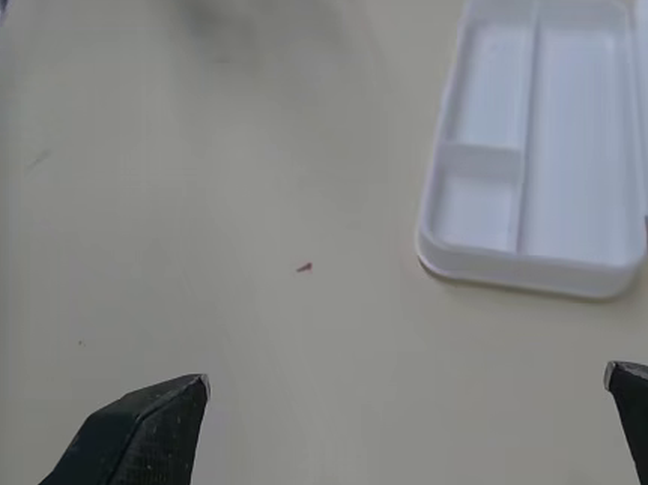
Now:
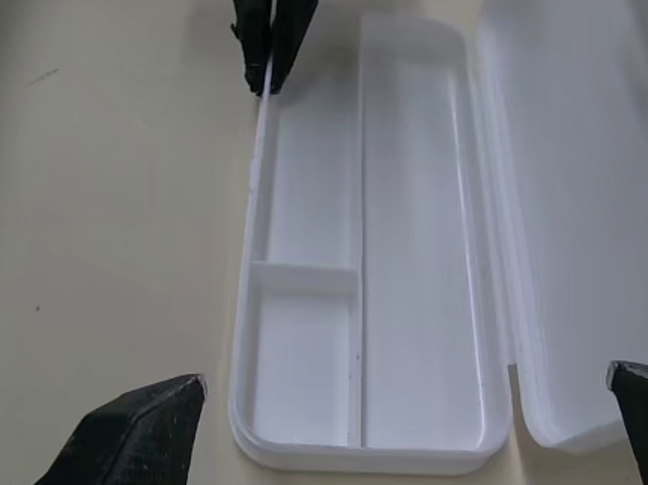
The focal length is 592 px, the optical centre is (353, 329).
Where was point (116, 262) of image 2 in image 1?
[135, 299]
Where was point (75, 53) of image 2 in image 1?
[59, 144]
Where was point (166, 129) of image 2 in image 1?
[150, 184]
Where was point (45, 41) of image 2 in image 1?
[32, 141]
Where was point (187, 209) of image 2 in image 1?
[184, 242]
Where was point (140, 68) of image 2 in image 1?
[116, 142]
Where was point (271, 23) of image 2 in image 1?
moved
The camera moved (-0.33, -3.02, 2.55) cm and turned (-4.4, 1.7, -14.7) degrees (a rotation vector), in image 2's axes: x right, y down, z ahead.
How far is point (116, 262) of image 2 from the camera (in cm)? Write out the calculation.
In image 1: (135, 299)
Lens distortion: small
Corrected for the turn = (135, 299) rotated by (4.4, -1.7, 14.7) degrees = (134, 195)
Shift in y = 195 - 262 = -67 px
Pixels from centre = 195 - 329 = -134 px
Depth = (focal length · move down - pixels from centre · move ahead) / shift = (592 · (-3.02) - (-134) · 2.55) / (-67) = (-1787.84 - (-341.7)) / (-67) = -1446.14 / (-67) = 21.6 cm
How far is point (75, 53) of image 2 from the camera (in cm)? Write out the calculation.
In image 1: (59, 144)
Lens distortion: small
Corrected for the turn = (59, 144) rotated by (4.4, -1.7, 14.7) degrees = (92, 15)
Shift in y = 15 - 53 = -38 px
Pixels from centre = 15 - 329 = -314 px
Depth = (focal length · move down - pixels from centre · move ahead) / shift = (592 · (-3.02) - (-314) · 2.55) / (-38) = (-1787.84 - (-800.7)) / (-38) = -987.14 / (-38) = 26.0 cm
